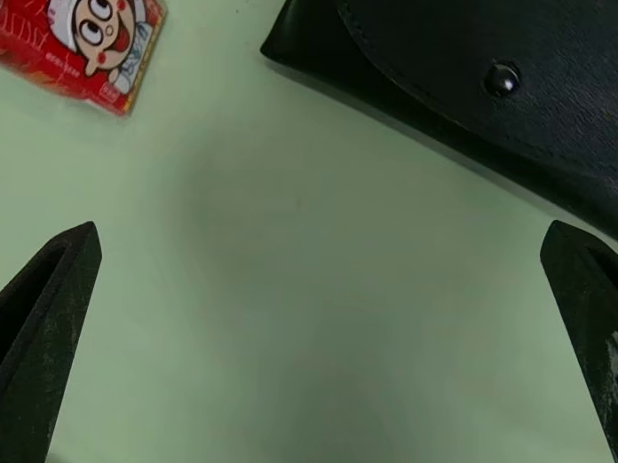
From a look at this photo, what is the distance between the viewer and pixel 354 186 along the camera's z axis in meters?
0.21

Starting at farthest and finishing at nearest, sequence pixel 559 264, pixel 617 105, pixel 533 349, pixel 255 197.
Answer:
pixel 255 197
pixel 533 349
pixel 617 105
pixel 559 264

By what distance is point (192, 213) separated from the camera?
22.4 centimetres

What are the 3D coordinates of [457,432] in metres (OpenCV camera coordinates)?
(0.051, 0.069, 0.197)

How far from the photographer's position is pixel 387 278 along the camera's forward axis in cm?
20.8

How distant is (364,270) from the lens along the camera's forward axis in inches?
8.26

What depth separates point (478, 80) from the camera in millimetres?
183

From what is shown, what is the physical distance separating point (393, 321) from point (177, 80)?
0.418 feet

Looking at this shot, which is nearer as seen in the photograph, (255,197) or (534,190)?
(534,190)

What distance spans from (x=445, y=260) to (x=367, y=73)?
0.07 metres

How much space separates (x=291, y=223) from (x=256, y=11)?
0.283ft

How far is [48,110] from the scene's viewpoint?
24.1 cm

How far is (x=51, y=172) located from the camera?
23.7 cm

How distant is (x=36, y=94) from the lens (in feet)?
0.80

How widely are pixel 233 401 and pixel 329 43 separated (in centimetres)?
13.3

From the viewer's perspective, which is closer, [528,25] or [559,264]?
[559,264]

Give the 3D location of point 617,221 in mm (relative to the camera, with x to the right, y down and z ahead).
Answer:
(95, -3, 185)

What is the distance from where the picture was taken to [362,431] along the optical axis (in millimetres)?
202

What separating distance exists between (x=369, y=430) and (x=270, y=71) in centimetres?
13.9

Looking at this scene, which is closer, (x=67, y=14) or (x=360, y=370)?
(x=67, y=14)

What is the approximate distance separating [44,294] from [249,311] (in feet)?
0.42

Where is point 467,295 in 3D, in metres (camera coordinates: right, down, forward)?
(0.054, 0.023, 0.203)

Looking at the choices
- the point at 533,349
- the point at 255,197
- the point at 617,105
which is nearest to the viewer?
the point at 617,105
